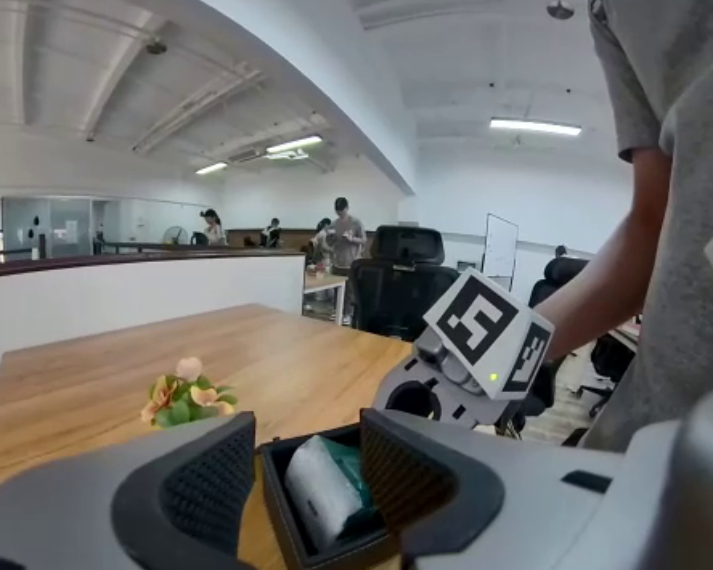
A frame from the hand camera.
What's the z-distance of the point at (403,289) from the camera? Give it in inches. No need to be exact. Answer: 45 inches or so.
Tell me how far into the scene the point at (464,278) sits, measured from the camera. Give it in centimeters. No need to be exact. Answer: Somewhere near 20 centimeters.
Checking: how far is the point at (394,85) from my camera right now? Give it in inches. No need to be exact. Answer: The camera is 109 inches from the point at (394,85).
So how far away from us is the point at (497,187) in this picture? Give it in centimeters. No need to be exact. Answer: About 395 centimeters.
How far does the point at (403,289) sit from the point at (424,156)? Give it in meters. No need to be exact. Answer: About 4.06 meters.
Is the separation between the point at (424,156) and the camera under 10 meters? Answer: yes
